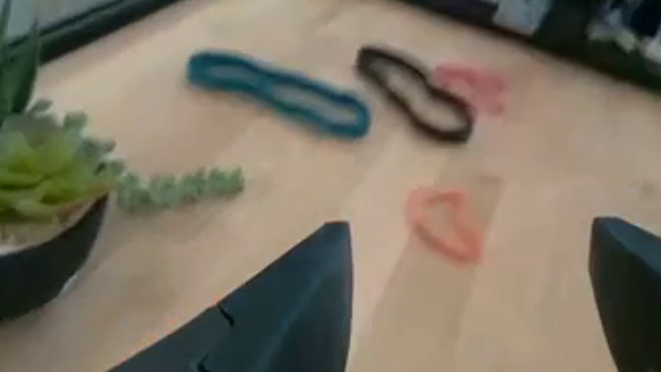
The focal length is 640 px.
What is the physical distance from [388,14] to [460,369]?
0.463 m

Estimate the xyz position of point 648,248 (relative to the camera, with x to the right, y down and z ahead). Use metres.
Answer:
(0.045, 0.009, 0.087)

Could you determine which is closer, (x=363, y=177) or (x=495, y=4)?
(x=363, y=177)

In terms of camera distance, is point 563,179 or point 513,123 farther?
point 513,123

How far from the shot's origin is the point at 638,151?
22.21 inches

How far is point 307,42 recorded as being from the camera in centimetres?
61.0

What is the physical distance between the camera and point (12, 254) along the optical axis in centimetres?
27.7

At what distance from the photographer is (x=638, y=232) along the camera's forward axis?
94mm

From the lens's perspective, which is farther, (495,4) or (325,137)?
(495,4)

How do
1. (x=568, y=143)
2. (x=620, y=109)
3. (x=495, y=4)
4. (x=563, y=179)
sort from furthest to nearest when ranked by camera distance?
(x=495, y=4) > (x=620, y=109) > (x=568, y=143) > (x=563, y=179)

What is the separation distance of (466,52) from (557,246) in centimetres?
29.5

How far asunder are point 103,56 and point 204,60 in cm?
7.7

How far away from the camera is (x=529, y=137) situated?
54.7 centimetres

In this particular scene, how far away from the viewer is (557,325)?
0.377m

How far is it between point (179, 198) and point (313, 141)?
119 mm

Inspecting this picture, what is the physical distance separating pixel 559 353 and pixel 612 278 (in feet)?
0.960

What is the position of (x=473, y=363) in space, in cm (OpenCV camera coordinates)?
(7.8, 9.5, 34.6)

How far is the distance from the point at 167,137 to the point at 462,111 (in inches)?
9.79

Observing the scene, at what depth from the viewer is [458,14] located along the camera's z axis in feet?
2.383

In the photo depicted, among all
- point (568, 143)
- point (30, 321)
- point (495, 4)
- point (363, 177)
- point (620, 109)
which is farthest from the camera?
point (495, 4)

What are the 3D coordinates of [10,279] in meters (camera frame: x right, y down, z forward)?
(-0.131, 0.038, 0.286)

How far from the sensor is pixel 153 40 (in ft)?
1.822

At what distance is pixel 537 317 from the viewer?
0.380 meters
